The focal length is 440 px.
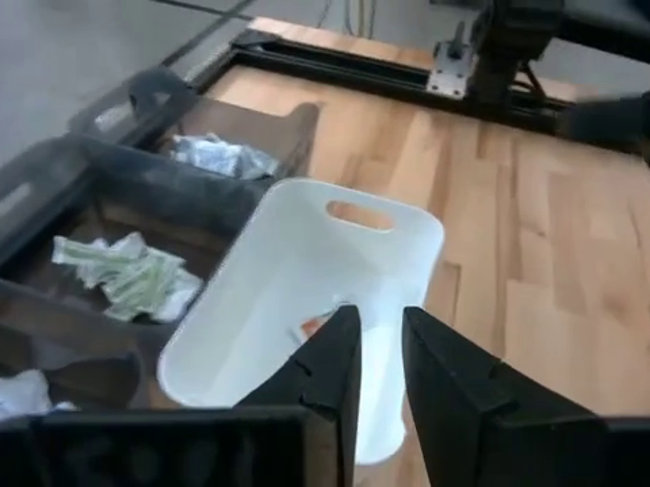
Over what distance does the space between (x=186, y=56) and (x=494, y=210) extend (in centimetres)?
260.4

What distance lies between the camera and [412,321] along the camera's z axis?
9.5cm

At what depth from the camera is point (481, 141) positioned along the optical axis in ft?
1.836

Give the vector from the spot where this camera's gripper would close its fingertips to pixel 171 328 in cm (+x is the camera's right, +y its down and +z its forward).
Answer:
(-10.3, 2.9, 14.8)

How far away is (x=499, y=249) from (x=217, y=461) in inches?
17.03

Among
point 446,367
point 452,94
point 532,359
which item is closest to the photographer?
point 446,367

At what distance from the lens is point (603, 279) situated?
0.410 m

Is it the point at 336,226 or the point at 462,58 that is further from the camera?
the point at 462,58

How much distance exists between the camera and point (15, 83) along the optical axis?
2.269 metres

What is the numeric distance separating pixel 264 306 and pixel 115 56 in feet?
8.830

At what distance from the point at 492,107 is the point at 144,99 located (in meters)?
0.436

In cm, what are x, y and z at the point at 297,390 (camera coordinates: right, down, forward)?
(-0.4, 2.2, 6.5)

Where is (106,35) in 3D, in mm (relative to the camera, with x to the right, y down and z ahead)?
(-1323, -1261, 2702)

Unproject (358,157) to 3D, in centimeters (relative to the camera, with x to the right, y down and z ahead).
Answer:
(4.0, -10.1, 51.8)

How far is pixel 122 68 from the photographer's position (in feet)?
8.049

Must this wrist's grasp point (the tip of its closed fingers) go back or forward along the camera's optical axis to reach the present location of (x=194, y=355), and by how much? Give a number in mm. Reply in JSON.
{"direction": "forward", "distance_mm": 163}

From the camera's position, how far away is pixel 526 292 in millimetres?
394

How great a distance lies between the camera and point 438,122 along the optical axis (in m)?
0.583

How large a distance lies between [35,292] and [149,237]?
0.480 ft

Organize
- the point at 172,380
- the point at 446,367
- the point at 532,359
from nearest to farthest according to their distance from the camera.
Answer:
the point at 446,367 < the point at 172,380 < the point at 532,359

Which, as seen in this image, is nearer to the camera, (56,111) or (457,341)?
(457,341)

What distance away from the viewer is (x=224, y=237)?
39.9 centimetres

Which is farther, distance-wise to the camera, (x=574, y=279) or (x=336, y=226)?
(x=574, y=279)

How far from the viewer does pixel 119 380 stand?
1.020 feet

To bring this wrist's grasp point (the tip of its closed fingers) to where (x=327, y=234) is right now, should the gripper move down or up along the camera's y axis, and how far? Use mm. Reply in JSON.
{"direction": "up", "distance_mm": 28}

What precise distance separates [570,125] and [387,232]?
0.153 metres

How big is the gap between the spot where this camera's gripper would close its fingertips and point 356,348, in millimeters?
25
